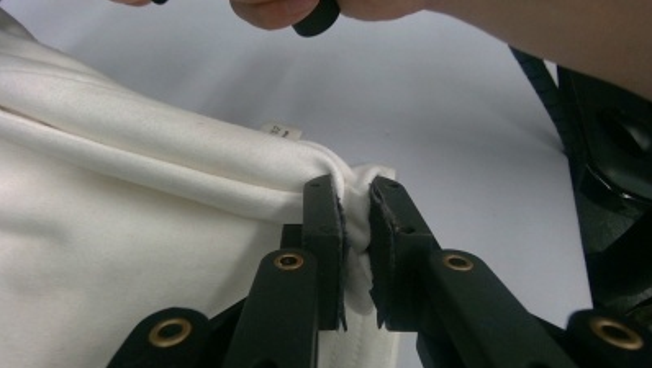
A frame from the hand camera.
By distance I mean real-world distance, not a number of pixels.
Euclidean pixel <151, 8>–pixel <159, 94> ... 8.4 centimetres
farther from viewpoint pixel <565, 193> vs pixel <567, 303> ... Pixel <565, 193>
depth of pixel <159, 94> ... 20.1 centimetres
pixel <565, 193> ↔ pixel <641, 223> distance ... 20.8 centimetres
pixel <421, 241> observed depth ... 7.4 centimetres
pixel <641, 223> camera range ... 35.1 centimetres
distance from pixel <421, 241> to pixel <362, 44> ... 22.4 centimetres
